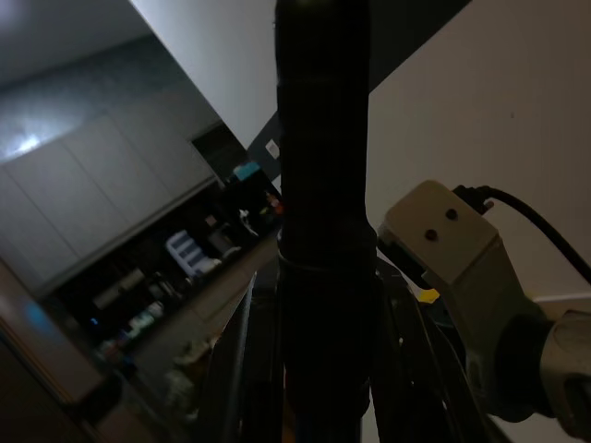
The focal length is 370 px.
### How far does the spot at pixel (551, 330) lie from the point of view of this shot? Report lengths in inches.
7.9 inches

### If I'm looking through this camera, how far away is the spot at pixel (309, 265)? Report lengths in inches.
3.2 inches

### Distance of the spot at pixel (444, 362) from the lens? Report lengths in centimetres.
6.8 centimetres

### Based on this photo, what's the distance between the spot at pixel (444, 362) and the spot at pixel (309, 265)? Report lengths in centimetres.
3.2 centimetres

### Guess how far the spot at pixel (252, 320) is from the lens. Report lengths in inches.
3.0 inches

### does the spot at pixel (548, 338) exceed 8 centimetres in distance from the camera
yes

